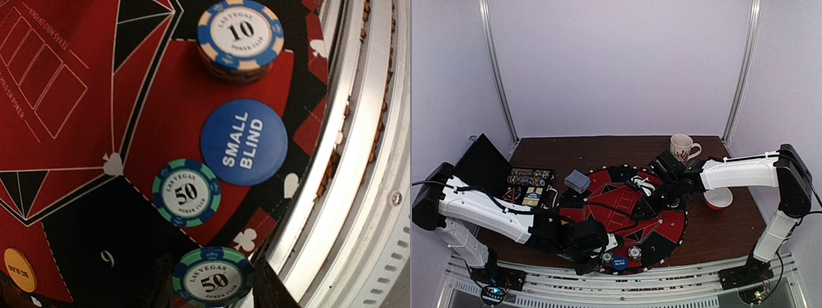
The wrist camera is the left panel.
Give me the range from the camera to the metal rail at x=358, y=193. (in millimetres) 124 mm
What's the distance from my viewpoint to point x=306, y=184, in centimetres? 12.3 cm
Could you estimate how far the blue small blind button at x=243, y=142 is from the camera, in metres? 0.117 m
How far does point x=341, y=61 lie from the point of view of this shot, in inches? 4.6 in
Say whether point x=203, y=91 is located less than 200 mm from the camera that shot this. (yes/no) yes
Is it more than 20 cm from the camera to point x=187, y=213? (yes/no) no
